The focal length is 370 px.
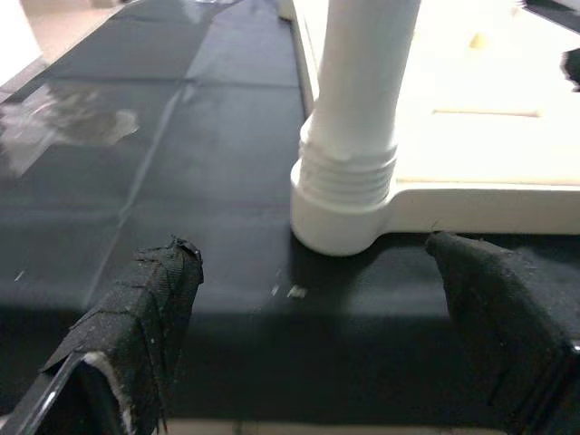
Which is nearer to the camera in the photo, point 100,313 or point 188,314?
point 100,313

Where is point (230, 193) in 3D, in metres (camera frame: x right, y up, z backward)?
(-0.041, 0.017, -0.241)

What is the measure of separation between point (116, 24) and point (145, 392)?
1.835 ft

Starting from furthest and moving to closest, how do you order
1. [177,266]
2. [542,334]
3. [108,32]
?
[108,32], [177,266], [542,334]

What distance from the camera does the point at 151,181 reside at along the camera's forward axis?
244 mm

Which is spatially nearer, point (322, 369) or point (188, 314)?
point (188, 314)

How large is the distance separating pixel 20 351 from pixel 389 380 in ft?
0.598

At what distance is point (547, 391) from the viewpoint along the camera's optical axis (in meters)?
0.061

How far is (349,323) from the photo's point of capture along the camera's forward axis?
0.176m

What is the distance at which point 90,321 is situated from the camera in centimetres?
6.3

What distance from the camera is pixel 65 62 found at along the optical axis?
0.385m

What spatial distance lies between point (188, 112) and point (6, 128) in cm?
13.8

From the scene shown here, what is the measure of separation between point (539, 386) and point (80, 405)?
2.97 inches

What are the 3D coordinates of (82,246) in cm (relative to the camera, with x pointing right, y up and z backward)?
(-11.6, -1.5, -19.8)

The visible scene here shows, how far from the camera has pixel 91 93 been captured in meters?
0.335

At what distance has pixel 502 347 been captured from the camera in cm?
7.2

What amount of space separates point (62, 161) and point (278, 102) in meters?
0.187

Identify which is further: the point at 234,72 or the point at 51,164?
the point at 234,72

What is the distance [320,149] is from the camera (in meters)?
0.170

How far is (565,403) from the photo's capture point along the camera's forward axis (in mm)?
60

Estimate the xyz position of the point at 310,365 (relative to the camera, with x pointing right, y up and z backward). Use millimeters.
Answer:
(8, -70, -174)

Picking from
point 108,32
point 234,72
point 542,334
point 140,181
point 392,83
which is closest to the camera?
point 542,334

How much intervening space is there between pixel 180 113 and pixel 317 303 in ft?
0.724
